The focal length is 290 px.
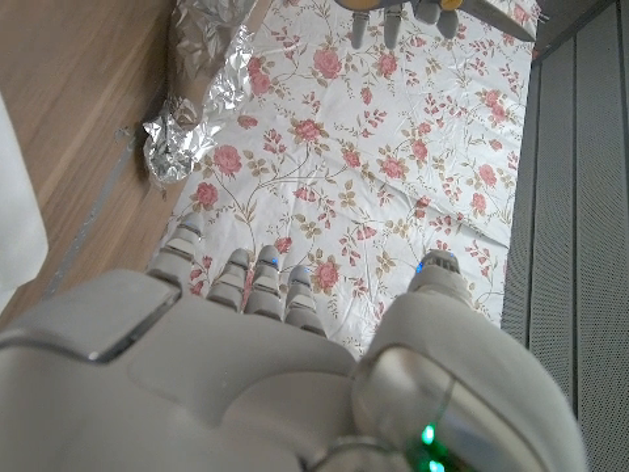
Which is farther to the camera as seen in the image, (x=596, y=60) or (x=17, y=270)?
(x=596, y=60)

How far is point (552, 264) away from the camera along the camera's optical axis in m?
1.461

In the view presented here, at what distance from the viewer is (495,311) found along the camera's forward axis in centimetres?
80.2

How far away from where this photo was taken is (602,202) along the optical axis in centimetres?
138.5

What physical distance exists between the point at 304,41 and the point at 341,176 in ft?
1.164

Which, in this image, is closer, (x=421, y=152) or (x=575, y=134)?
(x=421, y=152)

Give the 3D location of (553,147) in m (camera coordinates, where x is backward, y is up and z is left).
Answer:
(-1.724, 0.450, -1.318)

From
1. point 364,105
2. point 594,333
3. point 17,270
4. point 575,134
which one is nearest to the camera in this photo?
point 17,270

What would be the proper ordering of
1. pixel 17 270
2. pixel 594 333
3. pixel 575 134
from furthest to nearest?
1. pixel 575 134
2. pixel 594 333
3. pixel 17 270

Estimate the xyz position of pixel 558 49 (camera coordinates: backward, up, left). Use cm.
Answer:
(-197.9, 108.2, -152.8)

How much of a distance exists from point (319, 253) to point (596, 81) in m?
1.919

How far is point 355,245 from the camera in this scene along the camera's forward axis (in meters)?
0.716

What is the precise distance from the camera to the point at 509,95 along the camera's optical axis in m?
0.989

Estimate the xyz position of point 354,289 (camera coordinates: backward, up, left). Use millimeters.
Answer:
(-683, -115, -91)

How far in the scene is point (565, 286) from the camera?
53.78 inches

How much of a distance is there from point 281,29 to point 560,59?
6.677 feet

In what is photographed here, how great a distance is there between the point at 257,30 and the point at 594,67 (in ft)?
6.341

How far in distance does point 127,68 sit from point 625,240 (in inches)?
68.04

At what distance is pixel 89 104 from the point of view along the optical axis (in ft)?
0.783

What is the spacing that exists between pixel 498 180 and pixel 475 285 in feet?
1.022

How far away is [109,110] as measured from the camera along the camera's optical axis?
0.879 feet

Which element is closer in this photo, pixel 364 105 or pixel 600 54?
pixel 364 105

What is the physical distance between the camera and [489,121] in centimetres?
93.8
